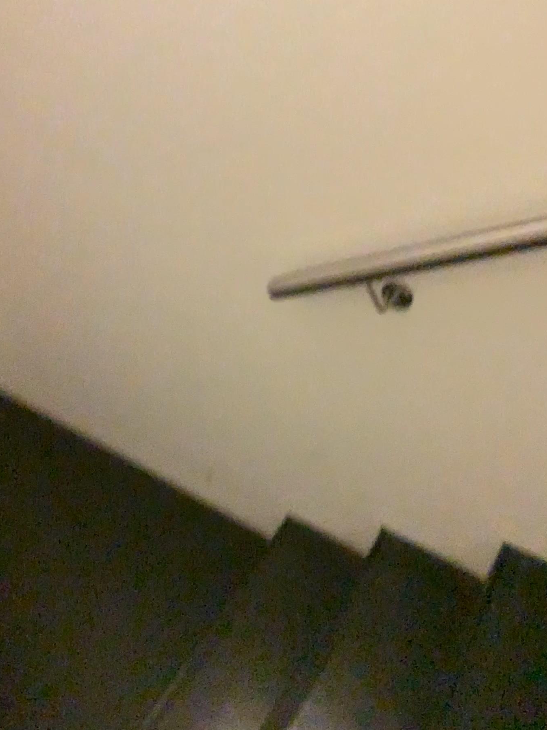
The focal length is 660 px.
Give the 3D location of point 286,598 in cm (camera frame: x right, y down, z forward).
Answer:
(3, 61, 172)

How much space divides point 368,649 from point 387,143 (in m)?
1.07

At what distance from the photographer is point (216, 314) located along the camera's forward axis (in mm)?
1448

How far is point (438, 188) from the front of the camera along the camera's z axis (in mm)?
1003

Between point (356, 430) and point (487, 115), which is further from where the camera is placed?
point (356, 430)

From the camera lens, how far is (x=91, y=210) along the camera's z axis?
4.81 feet

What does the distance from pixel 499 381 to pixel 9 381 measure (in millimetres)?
1703

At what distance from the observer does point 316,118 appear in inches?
41.5

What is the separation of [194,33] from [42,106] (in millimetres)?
440

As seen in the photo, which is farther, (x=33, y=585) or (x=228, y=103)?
(x=33, y=585)

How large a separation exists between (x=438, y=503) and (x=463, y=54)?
91cm

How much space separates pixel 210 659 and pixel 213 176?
1.15m

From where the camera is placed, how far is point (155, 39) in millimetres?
1126

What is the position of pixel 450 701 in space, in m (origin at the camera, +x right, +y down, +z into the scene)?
(0.35, 0.67, 1.31)

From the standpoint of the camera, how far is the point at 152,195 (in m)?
1.33

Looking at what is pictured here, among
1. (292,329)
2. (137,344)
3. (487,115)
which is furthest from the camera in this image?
(137,344)

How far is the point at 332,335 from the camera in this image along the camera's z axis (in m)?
1.30

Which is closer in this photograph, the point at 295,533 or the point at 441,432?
the point at 441,432

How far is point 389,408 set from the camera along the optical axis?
52.6 inches

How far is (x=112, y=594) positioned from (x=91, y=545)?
0.19 m

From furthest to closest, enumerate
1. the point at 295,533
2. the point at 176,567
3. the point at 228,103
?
the point at 176,567 > the point at 295,533 > the point at 228,103

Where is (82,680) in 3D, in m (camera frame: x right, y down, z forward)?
(-0.50, 0.82, 1.72)

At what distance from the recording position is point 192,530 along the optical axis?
205 centimetres
